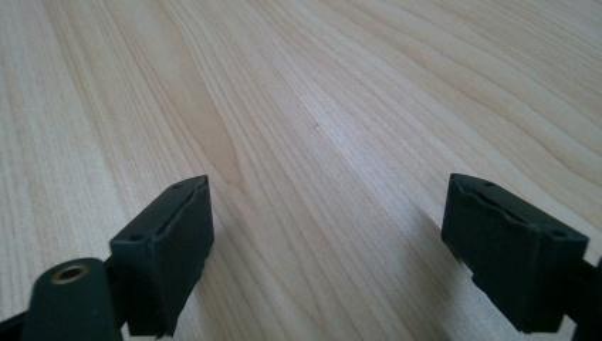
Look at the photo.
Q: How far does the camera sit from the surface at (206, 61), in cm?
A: 14.2cm.
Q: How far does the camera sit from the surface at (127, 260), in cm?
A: 6.0cm.
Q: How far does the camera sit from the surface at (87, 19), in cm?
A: 15.8cm.
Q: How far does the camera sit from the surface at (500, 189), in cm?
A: 7.6cm.
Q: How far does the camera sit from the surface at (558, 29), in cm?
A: 15.3cm.
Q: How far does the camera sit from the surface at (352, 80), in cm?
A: 13.6cm.
